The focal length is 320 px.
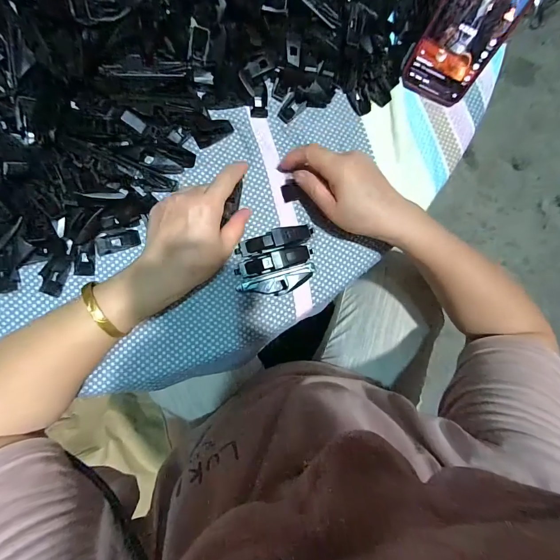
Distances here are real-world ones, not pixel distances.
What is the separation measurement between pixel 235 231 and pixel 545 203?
1.62 metres

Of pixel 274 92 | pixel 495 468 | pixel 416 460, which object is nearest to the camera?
pixel 495 468

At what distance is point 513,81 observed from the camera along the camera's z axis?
59.94 inches

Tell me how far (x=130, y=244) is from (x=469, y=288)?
13.56 inches

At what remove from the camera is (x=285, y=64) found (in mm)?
346

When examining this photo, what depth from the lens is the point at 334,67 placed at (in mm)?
349

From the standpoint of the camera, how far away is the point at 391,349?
458mm

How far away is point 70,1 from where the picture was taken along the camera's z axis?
0.913 ft

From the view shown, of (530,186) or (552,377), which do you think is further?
(530,186)

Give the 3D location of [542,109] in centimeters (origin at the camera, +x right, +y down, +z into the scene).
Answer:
(115.4, -74.9, 141.6)

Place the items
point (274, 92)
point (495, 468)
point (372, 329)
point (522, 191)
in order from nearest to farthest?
1. point (495, 468)
2. point (274, 92)
3. point (372, 329)
4. point (522, 191)

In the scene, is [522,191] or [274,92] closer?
[274,92]

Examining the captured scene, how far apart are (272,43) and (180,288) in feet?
0.89

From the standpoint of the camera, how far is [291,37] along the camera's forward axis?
340 mm

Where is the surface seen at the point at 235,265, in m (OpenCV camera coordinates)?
(-0.046, -0.015, 0.327)

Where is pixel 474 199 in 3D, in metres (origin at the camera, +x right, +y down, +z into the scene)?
(0.780, -0.324, 1.293)

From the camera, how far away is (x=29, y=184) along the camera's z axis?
290 mm

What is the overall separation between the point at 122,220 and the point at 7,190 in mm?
98

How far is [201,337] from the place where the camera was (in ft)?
1.05

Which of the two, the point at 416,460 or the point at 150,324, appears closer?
the point at 416,460

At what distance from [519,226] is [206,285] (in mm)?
1543

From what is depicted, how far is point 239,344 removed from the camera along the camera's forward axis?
0.32 metres

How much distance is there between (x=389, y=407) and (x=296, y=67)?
38.6 centimetres
